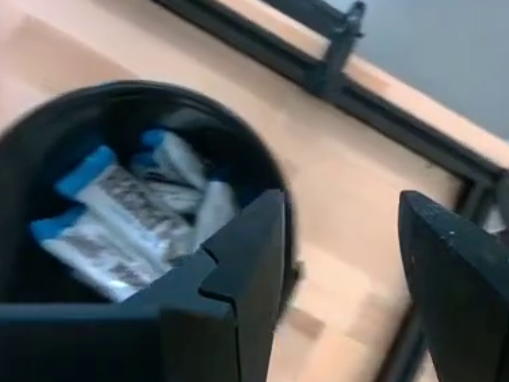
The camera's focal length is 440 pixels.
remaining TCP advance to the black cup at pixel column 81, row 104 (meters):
0.109
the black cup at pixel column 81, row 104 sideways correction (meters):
left 0.121
